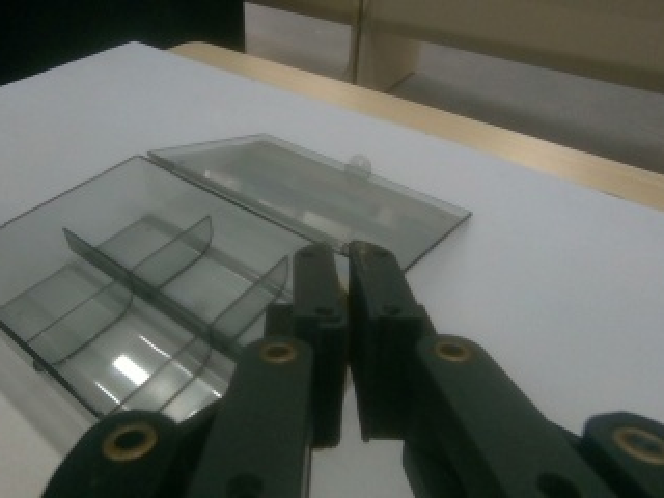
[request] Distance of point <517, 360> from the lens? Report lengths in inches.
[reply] approx. 9.2 inches
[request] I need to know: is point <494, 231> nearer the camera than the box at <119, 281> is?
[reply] no
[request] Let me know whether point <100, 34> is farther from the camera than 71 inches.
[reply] no
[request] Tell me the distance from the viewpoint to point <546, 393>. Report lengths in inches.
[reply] approx. 8.7 inches
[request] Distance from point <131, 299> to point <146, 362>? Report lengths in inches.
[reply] approx. 1.6 inches
